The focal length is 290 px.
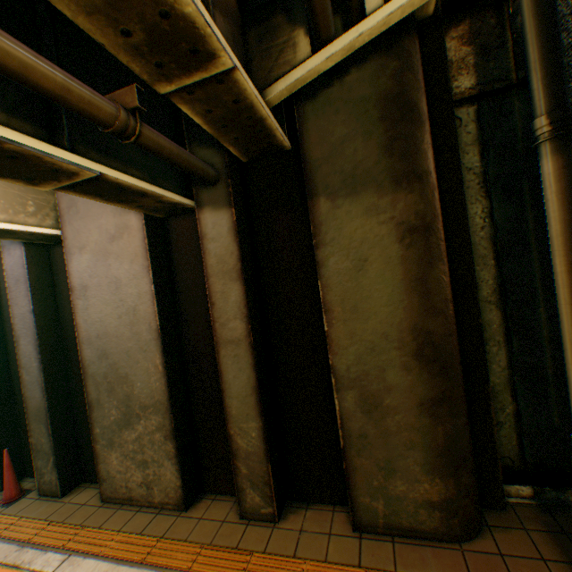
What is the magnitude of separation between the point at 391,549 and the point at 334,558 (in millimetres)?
603

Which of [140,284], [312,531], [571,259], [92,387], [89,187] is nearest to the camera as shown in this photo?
[571,259]

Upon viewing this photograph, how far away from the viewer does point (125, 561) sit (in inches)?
130

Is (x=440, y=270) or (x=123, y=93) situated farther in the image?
(x=440, y=270)

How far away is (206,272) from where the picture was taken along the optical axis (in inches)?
144

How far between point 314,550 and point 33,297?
210 inches

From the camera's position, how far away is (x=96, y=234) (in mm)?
4160

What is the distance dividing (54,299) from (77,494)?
3211 millimetres

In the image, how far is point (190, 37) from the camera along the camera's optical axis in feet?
6.02

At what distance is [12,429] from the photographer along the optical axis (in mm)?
5273

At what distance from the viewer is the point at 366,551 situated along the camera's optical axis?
3.03 m

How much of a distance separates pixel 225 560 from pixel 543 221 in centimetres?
528

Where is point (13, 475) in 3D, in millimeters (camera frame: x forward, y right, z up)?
(4781, -4550, -3175)

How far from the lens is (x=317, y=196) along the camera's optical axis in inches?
127

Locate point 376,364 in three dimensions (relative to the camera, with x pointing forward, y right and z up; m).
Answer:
(3.13, 0.99, -0.86)

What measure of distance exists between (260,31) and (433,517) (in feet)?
17.4

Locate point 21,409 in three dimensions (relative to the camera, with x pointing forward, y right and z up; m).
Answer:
(5.33, -4.92, -2.31)

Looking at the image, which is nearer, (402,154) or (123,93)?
(123,93)

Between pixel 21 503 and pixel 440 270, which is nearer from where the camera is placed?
pixel 440 270

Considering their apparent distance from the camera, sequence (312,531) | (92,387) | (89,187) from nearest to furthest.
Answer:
(89,187) < (312,531) < (92,387)

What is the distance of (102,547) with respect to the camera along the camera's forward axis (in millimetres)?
3541

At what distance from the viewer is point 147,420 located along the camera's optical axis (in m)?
4.07

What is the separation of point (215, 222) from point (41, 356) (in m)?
3.74
